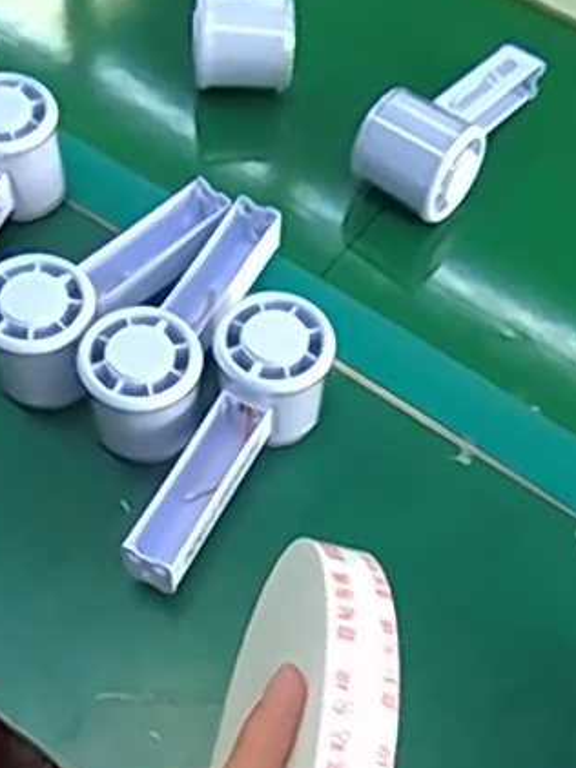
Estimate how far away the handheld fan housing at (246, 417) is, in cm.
49.8
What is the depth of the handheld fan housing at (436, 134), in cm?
61.9
